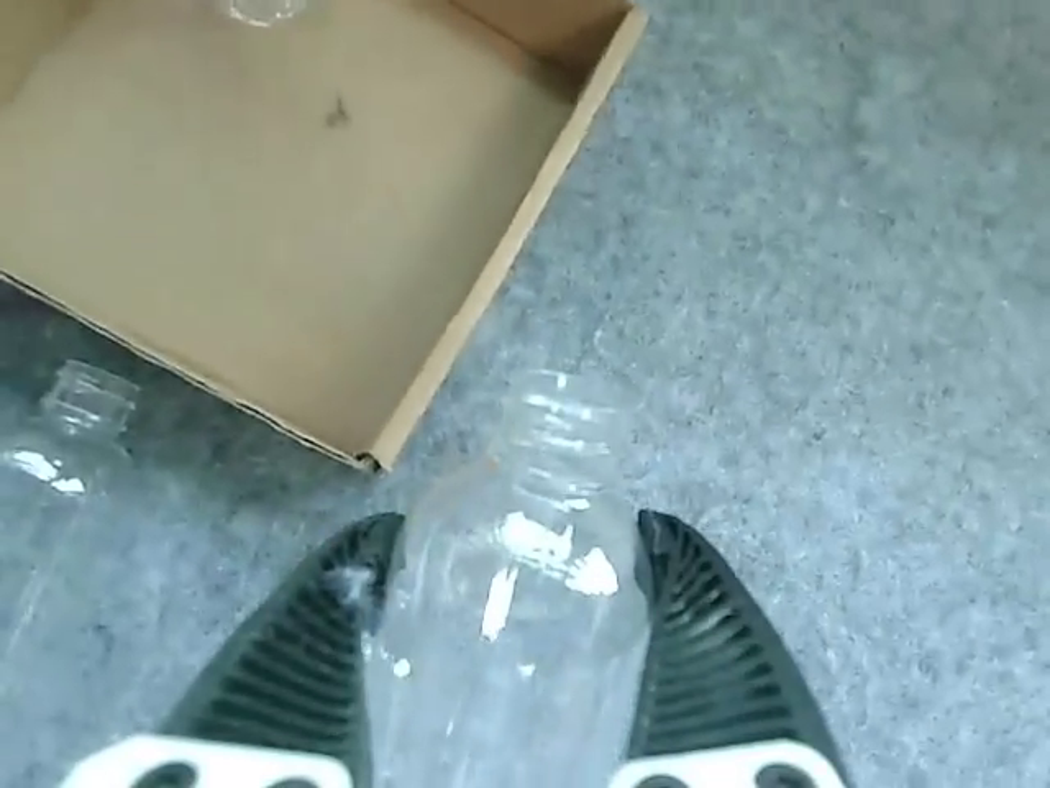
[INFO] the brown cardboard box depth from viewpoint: 22cm.
